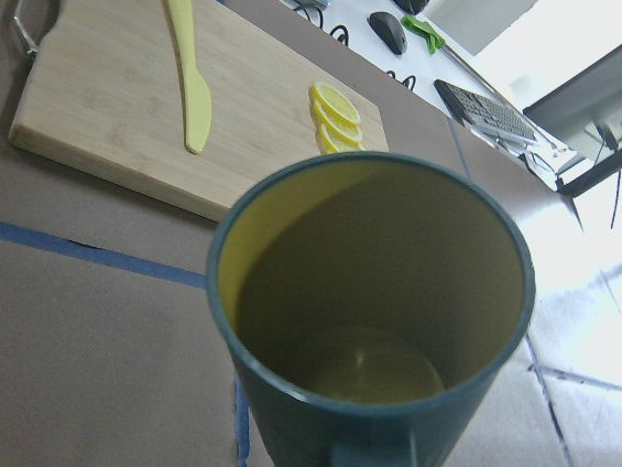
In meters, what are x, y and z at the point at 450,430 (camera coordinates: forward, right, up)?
(0.108, 0.030, -0.042)

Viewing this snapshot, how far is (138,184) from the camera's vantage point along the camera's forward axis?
1.034 ft

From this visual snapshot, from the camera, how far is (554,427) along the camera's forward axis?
1.676 ft

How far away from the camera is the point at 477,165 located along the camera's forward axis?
30.21 inches

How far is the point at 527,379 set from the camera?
52.6cm

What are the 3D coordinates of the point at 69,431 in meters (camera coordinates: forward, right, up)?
(0.227, -0.106, -0.087)

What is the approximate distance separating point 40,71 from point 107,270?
0.413 feet

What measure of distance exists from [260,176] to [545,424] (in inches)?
14.86

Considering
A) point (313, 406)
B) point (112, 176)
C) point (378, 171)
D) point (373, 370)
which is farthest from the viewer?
point (112, 176)

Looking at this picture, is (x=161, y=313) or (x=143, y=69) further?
(x=143, y=69)

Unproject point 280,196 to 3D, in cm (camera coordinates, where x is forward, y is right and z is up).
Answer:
(13.7, -0.8, 1.0)

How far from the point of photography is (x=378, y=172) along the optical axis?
0.140m

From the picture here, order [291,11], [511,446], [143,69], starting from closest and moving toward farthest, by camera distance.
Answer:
1. [143,69]
2. [511,446]
3. [291,11]

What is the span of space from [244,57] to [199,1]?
0.062 meters

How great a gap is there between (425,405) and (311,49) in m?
0.554

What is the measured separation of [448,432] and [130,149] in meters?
0.265

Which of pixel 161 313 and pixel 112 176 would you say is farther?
pixel 112 176

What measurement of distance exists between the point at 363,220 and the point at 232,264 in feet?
0.139

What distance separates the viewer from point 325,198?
0.475 feet

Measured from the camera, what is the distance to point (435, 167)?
0.135 m

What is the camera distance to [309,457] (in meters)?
0.114

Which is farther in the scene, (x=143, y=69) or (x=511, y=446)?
(x=511, y=446)

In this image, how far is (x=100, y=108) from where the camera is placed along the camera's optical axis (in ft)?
1.041
